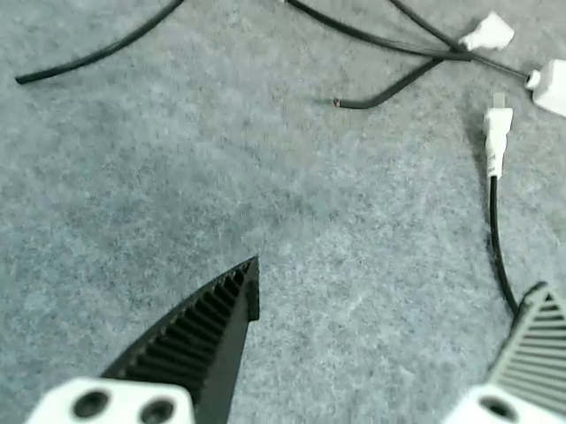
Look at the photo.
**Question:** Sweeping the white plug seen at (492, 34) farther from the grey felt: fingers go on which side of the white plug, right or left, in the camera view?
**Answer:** Left.

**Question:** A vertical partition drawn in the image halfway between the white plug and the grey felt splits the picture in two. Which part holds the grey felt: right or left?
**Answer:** Left.

